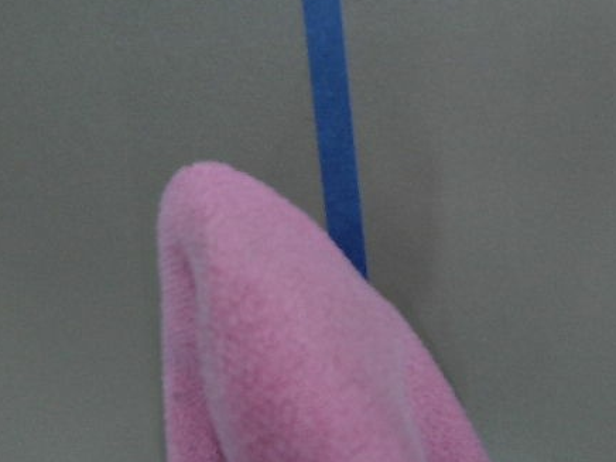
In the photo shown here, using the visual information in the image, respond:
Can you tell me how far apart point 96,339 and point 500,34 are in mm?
140

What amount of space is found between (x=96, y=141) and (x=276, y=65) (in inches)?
2.08

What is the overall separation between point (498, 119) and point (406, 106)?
0.025m

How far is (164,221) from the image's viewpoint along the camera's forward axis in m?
0.152

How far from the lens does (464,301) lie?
0.609 ft

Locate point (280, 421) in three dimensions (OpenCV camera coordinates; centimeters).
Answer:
(-0.5, 3.5, 12.0)

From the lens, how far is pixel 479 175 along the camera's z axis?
18.1cm

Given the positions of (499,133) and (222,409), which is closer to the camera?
(222,409)

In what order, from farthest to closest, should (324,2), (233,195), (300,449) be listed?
(324,2) > (233,195) > (300,449)

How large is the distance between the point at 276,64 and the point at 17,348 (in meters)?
0.109

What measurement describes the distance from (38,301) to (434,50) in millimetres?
130

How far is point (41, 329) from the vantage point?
7.34 inches

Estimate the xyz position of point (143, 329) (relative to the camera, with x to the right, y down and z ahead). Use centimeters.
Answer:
(-4.7, 2.8, 18.7)

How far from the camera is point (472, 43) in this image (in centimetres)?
17.5

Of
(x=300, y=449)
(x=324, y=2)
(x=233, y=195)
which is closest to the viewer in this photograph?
(x=300, y=449)

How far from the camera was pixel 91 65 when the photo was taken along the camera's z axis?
174 millimetres

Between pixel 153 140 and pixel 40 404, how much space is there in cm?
8.4

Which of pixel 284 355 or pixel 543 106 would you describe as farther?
pixel 543 106

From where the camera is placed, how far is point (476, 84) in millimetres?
177

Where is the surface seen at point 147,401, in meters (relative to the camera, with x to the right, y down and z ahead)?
(-0.047, 0.050, 0.190)

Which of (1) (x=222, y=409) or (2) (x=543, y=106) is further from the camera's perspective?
(2) (x=543, y=106)

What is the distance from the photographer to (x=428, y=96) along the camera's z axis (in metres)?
0.177

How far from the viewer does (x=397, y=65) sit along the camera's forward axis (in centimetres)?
17.5
